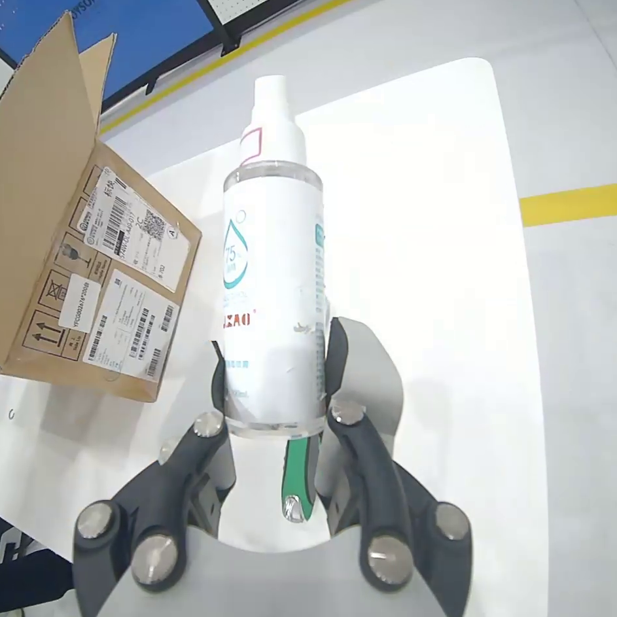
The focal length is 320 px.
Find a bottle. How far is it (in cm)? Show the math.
Position in the image: (275, 299)
Opposite edges: (224, 256), (323, 256)
Size in the image = 323 - 224 = 99 px
True size ≈ 3.5 cm
Distance = focal length · true size / size in the image = 320 · 3.5 / 99 = 11.3 cm
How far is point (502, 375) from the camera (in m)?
0.229
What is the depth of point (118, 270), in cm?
32.2
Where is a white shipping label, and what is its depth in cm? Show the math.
Position in the image: (129, 337)
Opposite edges: (120, 372), (146, 287)
Size in the image = √((146 - 120)² + (372 - 287)²) = 89 px
True size ≈ 9.5 cm
Distance = focal length · true size / size in the image = 320 · 9.5 / 89 = 34.2 cm
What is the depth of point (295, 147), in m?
0.114
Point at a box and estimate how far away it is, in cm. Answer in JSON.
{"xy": [51, 265], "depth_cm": 26.5}
